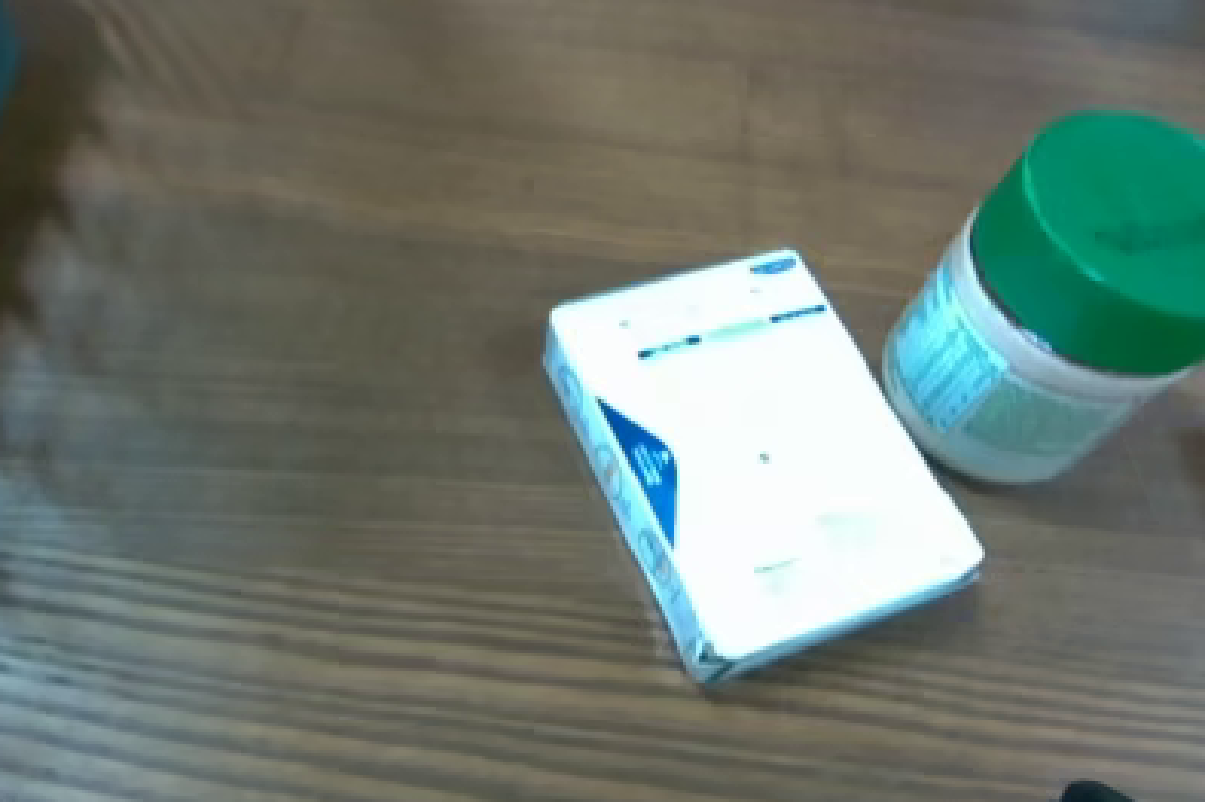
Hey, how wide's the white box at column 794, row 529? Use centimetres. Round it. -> 8 centimetres.
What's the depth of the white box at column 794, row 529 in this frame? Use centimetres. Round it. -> 25 centimetres.
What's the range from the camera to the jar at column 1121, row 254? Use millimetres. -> 226 millimetres.
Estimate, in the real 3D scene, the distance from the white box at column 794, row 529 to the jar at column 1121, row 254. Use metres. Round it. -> 0.10 metres.
